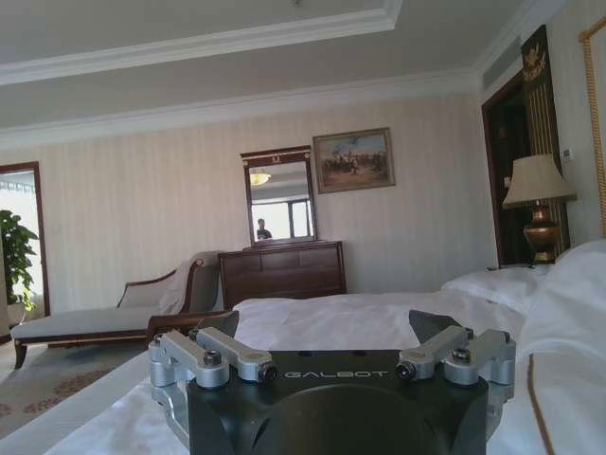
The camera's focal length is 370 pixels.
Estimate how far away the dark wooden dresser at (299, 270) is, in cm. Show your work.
Physical span ≈ 112.7 cm
Edge pixels: (221, 281), (343, 264)
Span in pixels = √((343 - 221)² + (281 - 264)²) = 123 px
Depth = focal length × physical span / span in pixels = 370 × 112.7 / 123 = 339.0 cm
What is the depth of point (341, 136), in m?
3.85
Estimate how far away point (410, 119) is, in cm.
380.1
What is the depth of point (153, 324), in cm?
196.9
